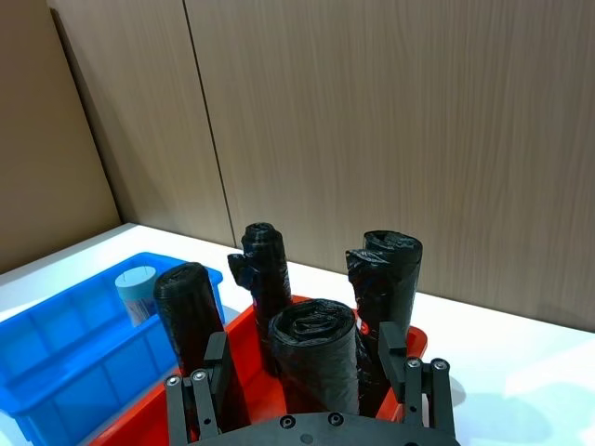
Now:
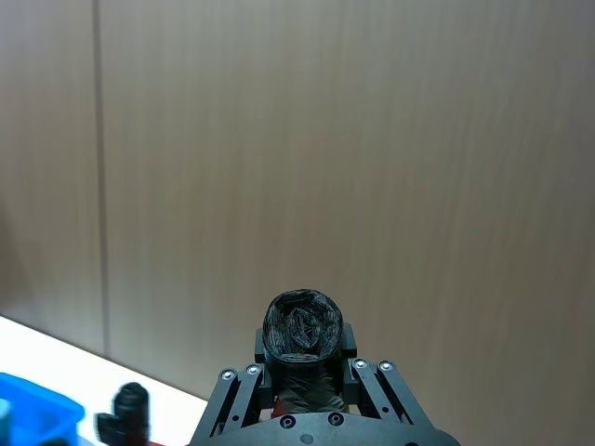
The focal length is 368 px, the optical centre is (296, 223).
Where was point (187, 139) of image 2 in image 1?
out of view
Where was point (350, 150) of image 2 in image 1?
out of view
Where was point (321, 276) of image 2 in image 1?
[469, 85]
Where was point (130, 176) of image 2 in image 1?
[222, 38]
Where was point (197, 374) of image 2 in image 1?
[327, 246]
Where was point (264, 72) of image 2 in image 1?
out of view
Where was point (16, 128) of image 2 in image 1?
[111, 30]
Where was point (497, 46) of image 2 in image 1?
out of view
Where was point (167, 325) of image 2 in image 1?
[288, 199]
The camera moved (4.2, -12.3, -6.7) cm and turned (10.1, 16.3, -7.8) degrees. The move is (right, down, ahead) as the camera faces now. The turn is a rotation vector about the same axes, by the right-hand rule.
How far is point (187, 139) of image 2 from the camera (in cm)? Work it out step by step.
Match in image 1: out of view, so can't triangulate
Depth ~ 53.9 cm
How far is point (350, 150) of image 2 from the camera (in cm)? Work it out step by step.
Match in image 1: out of view, so can't triangulate
Depth ~ 44.7 cm
